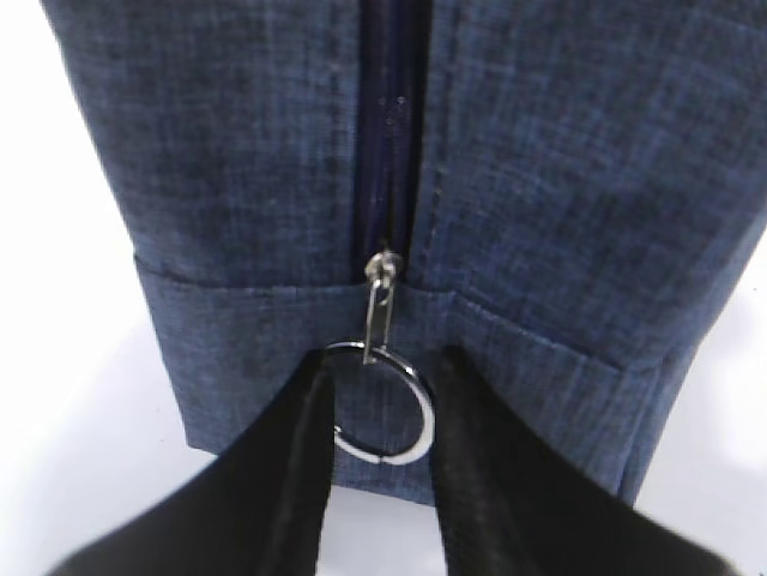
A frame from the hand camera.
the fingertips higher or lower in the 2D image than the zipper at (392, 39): lower
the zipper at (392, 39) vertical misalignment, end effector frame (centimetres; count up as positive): 6.8
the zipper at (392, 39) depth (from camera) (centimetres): 8.0
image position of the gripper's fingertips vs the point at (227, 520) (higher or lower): higher
